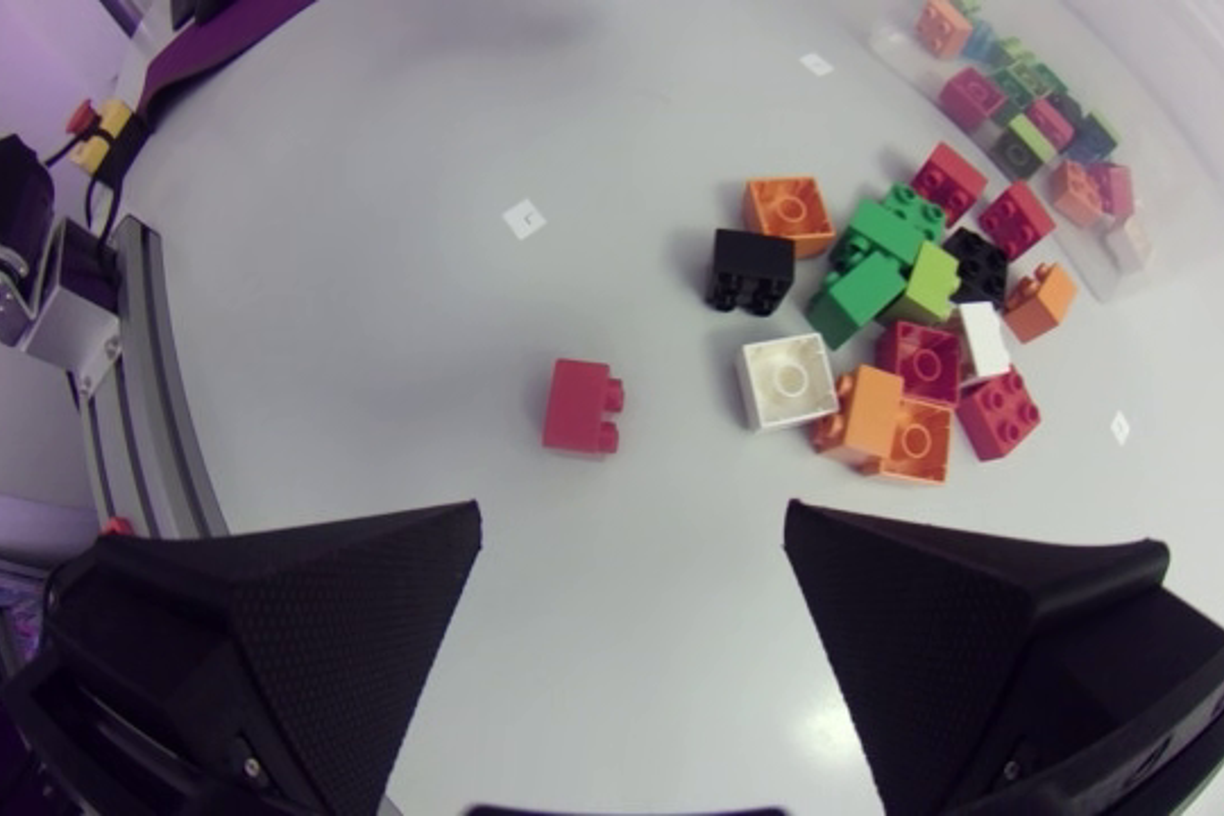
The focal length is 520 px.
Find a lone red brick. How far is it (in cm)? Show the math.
Pixel: (585, 406)
Edge pixels: (578, 451), (589, 361)
Size in pixels = √((589 - 578)² + (451 - 361)²) = 91 px
Actual size ≈ 3.1 cm
Distance from the camera = focal length · actual size / size in pixels = 520 · 3.1 / 91 = 17.7 cm
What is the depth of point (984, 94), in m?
0.21
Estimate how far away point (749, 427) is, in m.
0.20
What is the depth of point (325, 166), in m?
0.25
